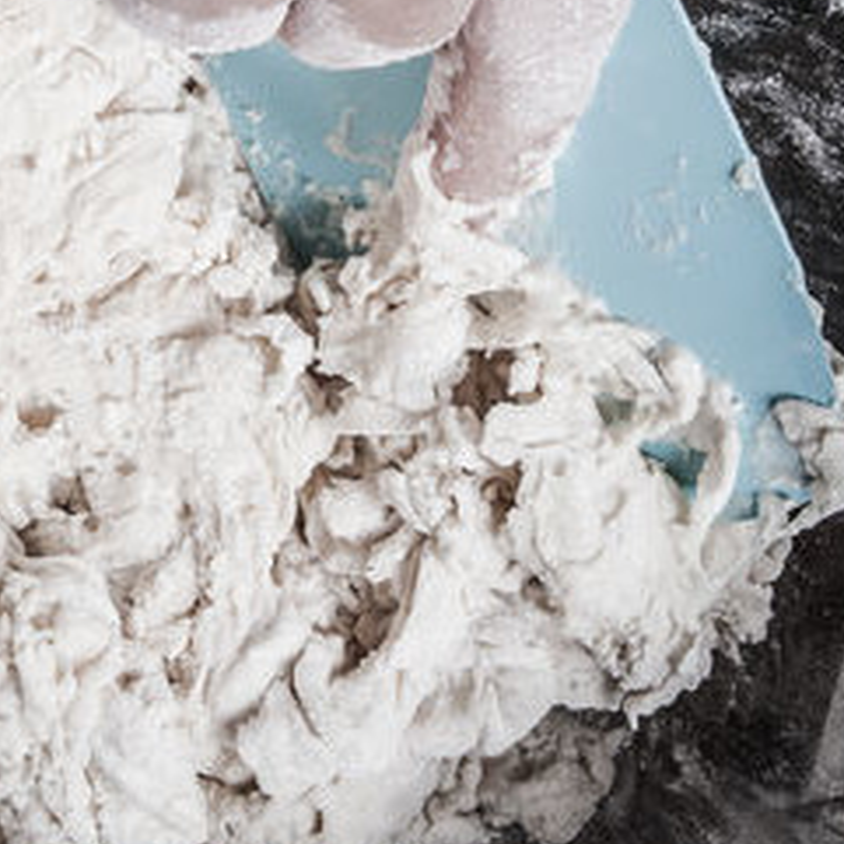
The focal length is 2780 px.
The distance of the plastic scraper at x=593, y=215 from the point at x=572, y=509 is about 1.6 inches.
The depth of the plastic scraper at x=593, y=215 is 14.8 inches.
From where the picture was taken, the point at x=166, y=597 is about 14.6 inches away.
